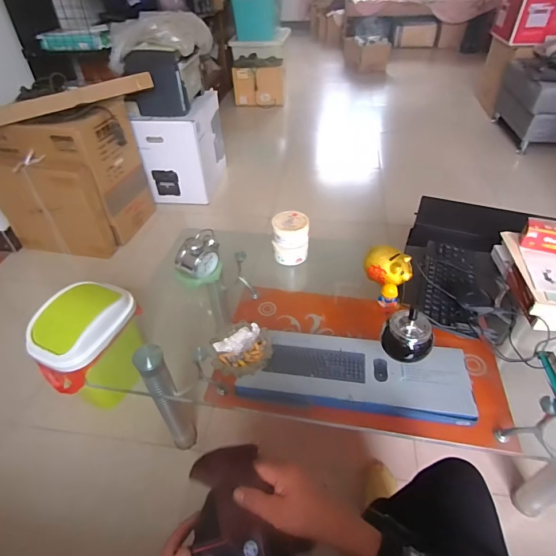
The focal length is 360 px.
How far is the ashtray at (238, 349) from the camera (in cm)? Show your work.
Opposite edges: (212, 349), (272, 349)
True size ≈ 12.8 cm
Size in the image = 272 - 212 = 60 px
Distance = focal length * true size / size in the image = 360 * 12.8 / 60 = 76.8 cm
